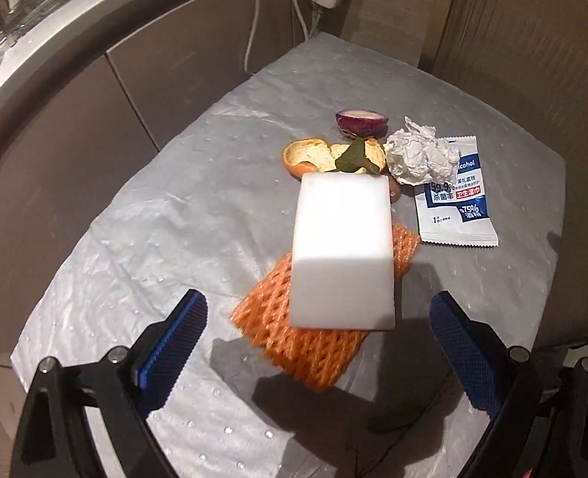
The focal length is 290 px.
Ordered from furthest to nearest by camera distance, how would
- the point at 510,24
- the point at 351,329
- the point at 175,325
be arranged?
the point at 510,24 > the point at 351,329 > the point at 175,325

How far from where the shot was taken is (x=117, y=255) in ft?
0.70

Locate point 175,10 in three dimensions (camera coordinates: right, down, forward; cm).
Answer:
(-14.1, -24.9, 22.4)

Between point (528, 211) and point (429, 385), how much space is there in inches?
7.41

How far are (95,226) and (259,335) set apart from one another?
19.1 centimetres

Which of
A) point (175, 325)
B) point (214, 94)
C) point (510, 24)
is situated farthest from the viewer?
point (214, 94)

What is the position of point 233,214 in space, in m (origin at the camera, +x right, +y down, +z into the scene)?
(-0.048, -0.019, 0.222)

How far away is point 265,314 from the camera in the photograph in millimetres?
178

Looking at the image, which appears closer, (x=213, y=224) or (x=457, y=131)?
(x=213, y=224)

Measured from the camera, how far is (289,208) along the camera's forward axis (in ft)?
0.73

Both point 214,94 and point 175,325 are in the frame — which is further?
point 214,94

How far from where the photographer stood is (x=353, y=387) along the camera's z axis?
0.548 feet

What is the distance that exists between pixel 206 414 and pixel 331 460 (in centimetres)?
8.9

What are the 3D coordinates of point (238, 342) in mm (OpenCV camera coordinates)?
(-38, 70, 184)

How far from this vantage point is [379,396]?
0.534ft

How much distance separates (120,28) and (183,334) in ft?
0.99

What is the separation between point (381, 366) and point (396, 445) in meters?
0.06

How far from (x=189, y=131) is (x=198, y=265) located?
0.472 feet

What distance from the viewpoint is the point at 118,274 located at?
208 millimetres

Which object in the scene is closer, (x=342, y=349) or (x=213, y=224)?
(x=342, y=349)

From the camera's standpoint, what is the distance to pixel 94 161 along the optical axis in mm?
270

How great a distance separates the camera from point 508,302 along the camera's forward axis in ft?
0.58

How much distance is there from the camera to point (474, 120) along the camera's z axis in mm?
254
